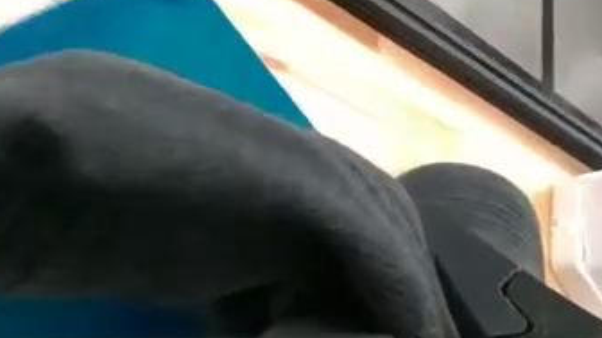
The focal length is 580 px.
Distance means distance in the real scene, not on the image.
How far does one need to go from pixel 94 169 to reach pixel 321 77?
279 millimetres

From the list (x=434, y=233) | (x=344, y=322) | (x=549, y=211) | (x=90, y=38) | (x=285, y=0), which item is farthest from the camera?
(x=549, y=211)

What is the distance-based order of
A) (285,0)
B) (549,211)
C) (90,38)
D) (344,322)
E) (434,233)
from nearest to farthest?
(344,322) → (434,233) → (90,38) → (285,0) → (549,211)

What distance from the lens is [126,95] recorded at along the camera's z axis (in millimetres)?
86

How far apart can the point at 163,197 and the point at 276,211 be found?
16 millimetres

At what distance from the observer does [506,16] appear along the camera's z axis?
2178mm

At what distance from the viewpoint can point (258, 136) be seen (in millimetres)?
85

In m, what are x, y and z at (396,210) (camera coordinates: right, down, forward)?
(0.014, 0.006, 0.082)

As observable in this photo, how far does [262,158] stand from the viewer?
0.08 meters

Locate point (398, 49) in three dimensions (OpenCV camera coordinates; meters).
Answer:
(0.069, -0.084, 0.397)

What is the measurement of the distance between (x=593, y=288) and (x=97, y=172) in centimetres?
39.6

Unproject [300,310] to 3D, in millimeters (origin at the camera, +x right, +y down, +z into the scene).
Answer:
(0, 16, 67)

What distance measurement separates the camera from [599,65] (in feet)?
8.11

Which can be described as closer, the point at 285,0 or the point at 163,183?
the point at 163,183

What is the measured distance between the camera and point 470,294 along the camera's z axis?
69mm

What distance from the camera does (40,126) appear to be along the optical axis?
0.273ft

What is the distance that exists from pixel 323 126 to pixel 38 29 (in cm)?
16.5

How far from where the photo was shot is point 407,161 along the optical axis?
36.9cm

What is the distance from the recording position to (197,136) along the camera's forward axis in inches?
3.26

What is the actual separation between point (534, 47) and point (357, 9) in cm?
208.5

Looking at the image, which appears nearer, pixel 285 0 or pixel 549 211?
pixel 285 0

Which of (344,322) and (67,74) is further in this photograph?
(67,74)

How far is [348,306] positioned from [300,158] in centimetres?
2.4
